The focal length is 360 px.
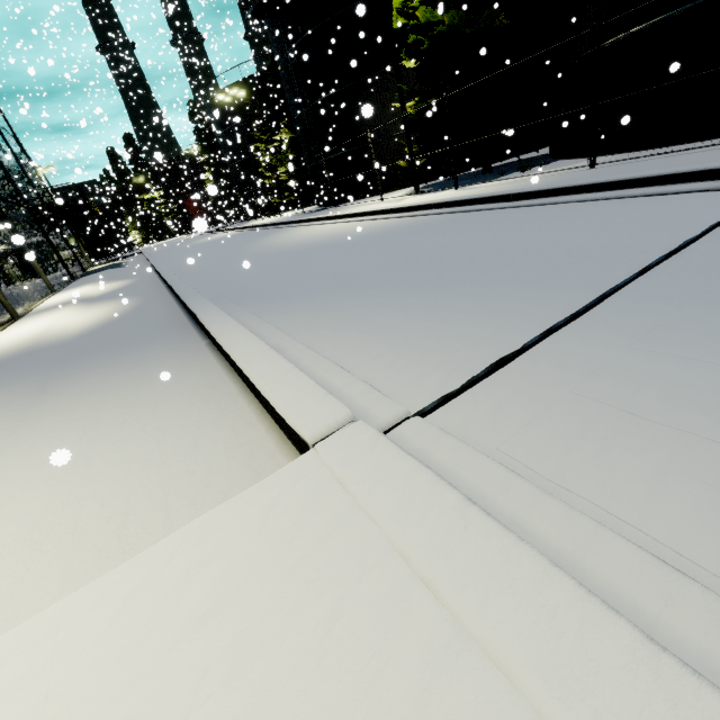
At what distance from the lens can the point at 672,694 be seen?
0.85 meters

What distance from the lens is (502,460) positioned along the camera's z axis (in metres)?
1.98

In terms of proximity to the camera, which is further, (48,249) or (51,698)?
(48,249)

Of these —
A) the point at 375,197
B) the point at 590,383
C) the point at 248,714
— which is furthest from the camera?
the point at 375,197

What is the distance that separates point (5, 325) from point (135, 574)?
15.3 meters

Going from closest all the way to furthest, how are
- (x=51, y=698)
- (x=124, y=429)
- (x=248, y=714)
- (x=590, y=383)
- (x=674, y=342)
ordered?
(x=248, y=714), (x=51, y=698), (x=590, y=383), (x=674, y=342), (x=124, y=429)

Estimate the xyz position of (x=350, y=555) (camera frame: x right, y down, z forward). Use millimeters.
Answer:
(-38, 771, 1422)

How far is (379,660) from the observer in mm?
1090

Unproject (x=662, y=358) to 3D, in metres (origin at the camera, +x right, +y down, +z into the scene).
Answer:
(1.99, -0.01, 2.38)

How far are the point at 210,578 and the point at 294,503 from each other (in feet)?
1.45

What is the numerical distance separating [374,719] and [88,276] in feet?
109

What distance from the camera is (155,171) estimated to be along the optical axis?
207 ft

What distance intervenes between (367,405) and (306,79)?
2669 centimetres

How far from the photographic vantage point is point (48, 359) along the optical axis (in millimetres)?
7422

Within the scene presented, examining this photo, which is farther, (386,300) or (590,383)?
(386,300)

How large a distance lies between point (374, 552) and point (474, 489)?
0.63m

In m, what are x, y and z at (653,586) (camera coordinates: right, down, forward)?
(1.01, 0.78, 1.24)

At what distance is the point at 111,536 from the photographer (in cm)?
252

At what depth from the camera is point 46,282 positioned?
19531 mm

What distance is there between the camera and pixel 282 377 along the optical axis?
287 cm

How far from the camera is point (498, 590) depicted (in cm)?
114

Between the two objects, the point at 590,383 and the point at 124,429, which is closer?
the point at 590,383

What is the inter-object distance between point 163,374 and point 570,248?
17.3 ft
